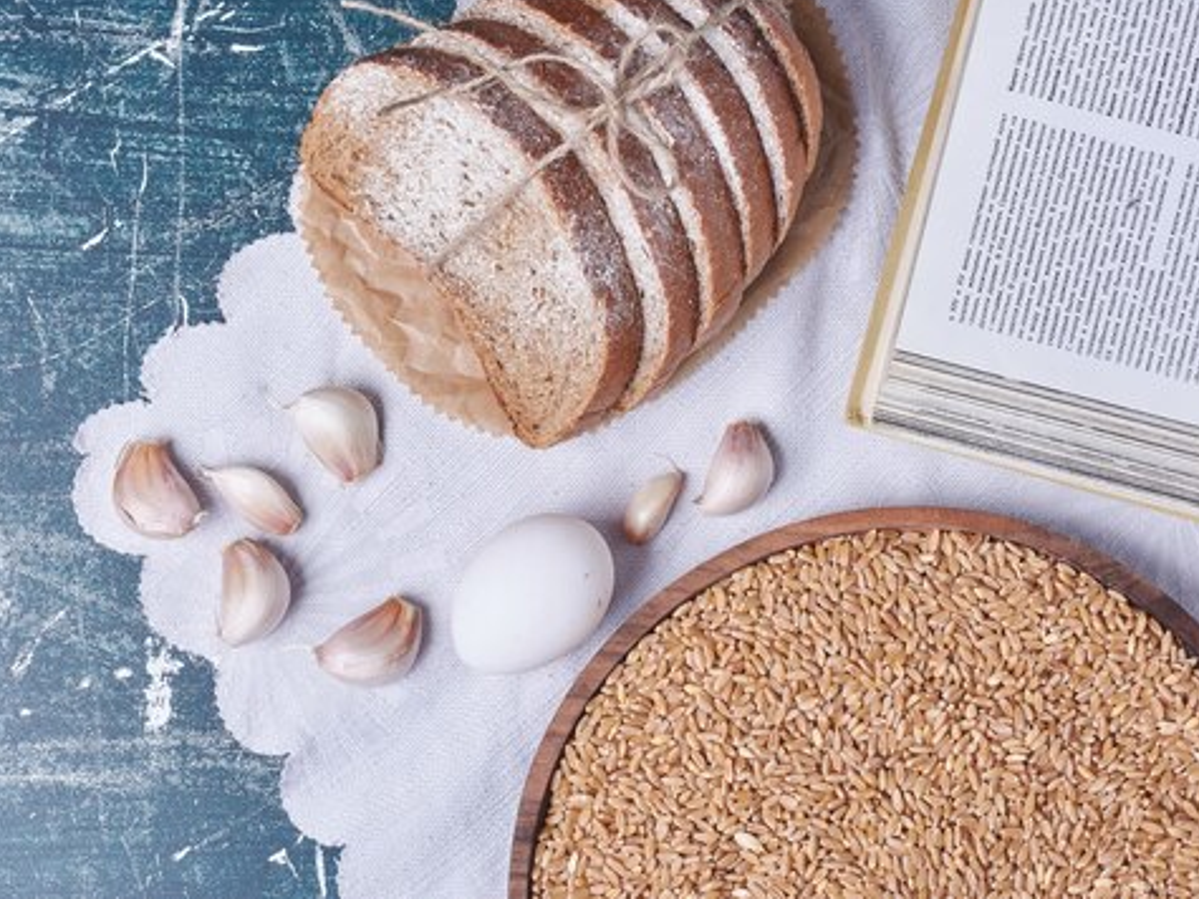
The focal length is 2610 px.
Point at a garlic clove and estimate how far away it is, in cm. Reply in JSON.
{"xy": [374, 645], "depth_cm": 81.8}
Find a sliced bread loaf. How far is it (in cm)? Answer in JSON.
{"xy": [607, 175], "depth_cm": 75.1}
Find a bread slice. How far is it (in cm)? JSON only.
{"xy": [488, 228], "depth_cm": 76.8}
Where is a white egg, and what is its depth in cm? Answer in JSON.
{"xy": [531, 594], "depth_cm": 79.5}
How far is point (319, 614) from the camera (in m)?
0.835
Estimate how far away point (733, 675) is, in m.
0.810
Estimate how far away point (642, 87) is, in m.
0.741
